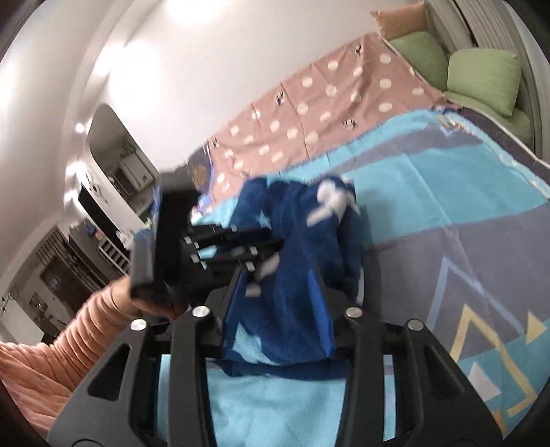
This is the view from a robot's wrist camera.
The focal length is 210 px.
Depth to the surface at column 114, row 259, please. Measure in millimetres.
Roughly 3273 mm from the viewpoint.
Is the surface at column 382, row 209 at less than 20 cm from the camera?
Nope
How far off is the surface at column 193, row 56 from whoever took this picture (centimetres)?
Close to 115.8 cm.
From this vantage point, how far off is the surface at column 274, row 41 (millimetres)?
Close to 1002 mm.
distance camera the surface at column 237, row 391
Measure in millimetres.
Roughly 186 mm.
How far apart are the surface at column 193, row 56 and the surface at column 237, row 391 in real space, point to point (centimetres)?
It comes to 181.7 cm.
